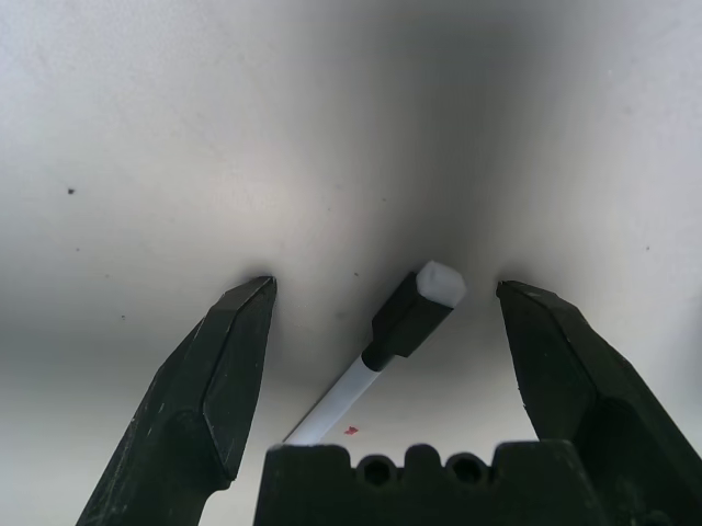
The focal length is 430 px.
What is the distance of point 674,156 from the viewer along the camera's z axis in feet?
0.323

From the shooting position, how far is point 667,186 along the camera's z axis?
10.3cm

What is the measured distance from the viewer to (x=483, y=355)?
0.449 feet

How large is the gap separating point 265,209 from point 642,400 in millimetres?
86

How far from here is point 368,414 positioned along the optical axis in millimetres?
155

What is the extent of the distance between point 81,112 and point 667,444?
12.3 centimetres

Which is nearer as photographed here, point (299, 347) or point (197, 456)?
point (197, 456)

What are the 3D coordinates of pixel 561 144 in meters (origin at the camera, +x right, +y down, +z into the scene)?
(0.048, -0.026, 0.097)

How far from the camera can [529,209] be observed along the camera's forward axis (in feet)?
0.352

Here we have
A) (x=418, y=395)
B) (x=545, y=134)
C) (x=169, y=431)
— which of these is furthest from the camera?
(x=418, y=395)

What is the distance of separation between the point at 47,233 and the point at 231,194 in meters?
0.049

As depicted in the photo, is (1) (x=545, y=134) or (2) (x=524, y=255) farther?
(2) (x=524, y=255)

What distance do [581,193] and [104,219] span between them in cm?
11.7

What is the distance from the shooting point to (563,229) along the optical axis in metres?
0.111

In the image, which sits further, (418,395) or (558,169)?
(418,395)

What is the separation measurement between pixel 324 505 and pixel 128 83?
0.087m

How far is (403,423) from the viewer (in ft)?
0.520

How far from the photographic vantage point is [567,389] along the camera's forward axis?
0.085m

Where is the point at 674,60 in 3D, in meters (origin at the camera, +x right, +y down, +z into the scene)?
(0.065, -0.040, 0.087)

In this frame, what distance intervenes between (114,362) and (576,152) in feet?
0.469

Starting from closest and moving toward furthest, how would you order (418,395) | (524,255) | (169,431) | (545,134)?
1. (169,431)
2. (545,134)
3. (524,255)
4. (418,395)

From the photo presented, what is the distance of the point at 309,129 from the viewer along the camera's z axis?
0.095m

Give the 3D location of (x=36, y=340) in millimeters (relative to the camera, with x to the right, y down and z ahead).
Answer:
(-94, 25, 128)
